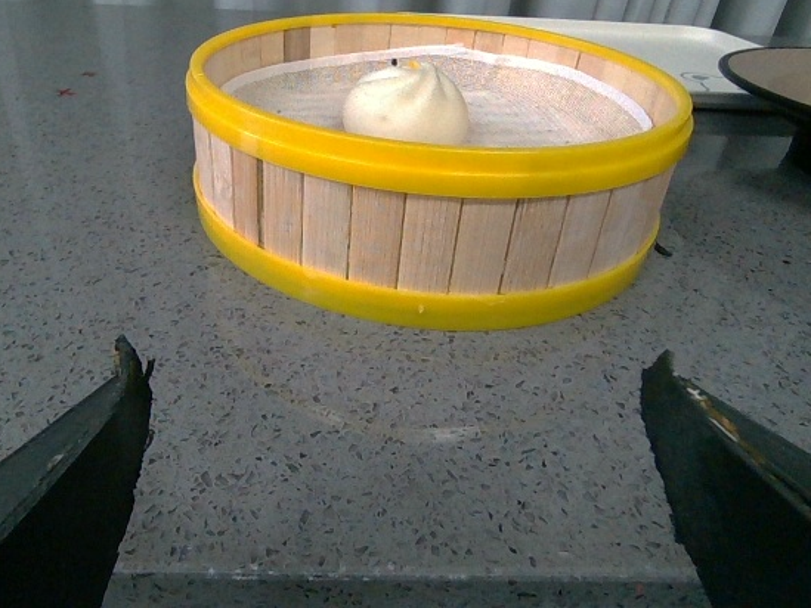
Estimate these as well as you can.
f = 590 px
**What is the projected distance from the fingertips to the white bun along the approach direction? In inches, please. Just the number.**
6.8

**Verify: TCP axis passes within 2 inches of the white bun. (yes/no)**
Yes.

